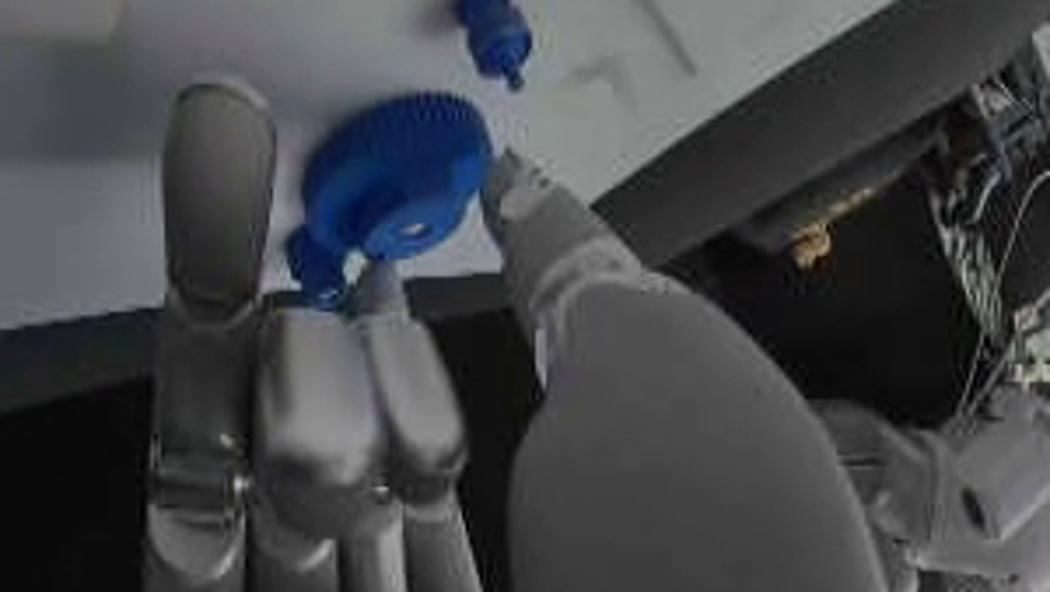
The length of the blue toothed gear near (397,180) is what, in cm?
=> Looks like 5.9 cm.
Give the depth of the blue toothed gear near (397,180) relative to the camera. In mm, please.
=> Looks like 122 mm.
